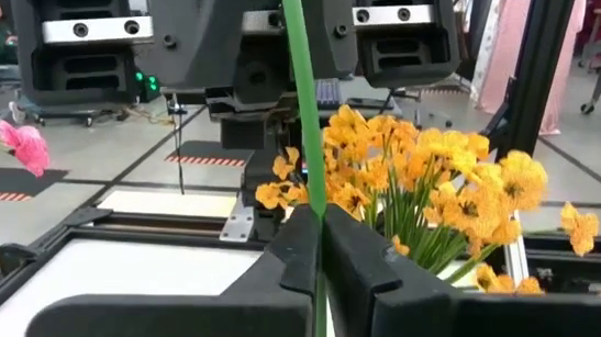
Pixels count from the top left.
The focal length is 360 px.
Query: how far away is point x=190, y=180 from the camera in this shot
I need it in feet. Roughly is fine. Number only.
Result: 9
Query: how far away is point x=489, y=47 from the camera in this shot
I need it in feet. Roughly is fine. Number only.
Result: 13
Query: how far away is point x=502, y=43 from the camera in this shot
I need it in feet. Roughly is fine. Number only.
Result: 12
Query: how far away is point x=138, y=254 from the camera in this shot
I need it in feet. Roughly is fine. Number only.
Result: 2
